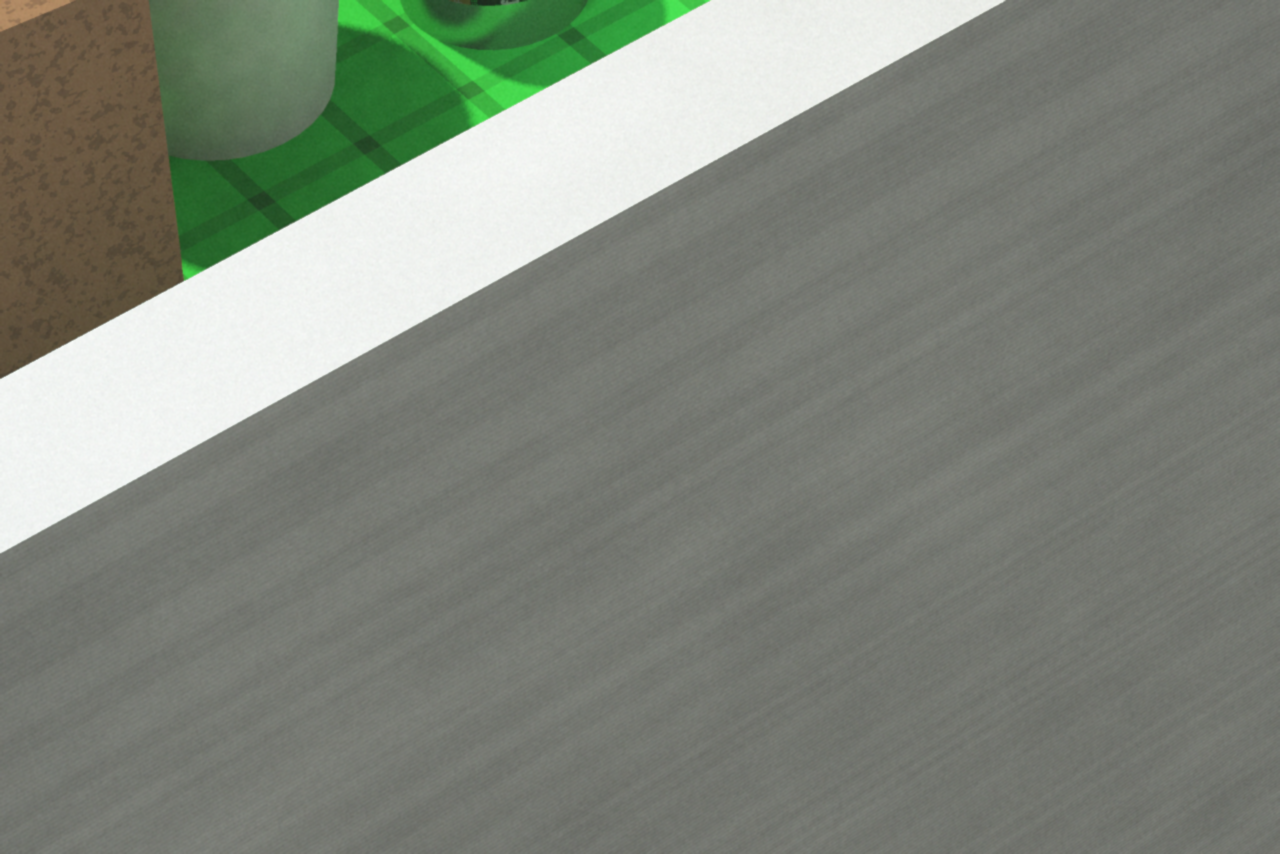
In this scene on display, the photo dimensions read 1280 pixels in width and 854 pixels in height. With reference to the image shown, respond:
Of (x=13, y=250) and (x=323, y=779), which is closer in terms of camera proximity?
(x=323, y=779)

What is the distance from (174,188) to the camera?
4.077 feet

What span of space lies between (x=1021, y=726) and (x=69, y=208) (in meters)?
0.479

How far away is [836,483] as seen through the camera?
0.572m

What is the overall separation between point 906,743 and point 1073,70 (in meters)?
0.101

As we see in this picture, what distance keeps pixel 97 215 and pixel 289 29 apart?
6.23 inches

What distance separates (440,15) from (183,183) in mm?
82

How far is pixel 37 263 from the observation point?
3.530 feet

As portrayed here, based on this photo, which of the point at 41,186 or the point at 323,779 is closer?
the point at 323,779

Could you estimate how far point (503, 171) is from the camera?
52.2 cm

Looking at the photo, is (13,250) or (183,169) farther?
(183,169)

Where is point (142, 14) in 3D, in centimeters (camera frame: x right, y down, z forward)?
(-10.4, -8.6, 104.7)

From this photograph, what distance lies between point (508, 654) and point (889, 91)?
7.5 centimetres

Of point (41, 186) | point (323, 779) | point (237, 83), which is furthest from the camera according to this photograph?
point (237, 83)

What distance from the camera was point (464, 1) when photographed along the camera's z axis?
126.5 cm

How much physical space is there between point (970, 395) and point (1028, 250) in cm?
2.0

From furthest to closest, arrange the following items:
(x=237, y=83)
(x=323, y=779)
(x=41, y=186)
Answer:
(x=237, y=83) → (x=41, y=186) → (x=323, y=779)

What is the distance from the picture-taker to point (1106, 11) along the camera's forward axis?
0.551 metres

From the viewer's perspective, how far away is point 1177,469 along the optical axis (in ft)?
2.030

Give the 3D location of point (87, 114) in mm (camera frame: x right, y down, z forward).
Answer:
(-116, -66, 1057)

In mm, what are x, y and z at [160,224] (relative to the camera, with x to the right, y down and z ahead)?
(-104, -44, 1089)

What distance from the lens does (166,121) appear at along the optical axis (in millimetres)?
1240

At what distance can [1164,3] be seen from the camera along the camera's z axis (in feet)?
1.830
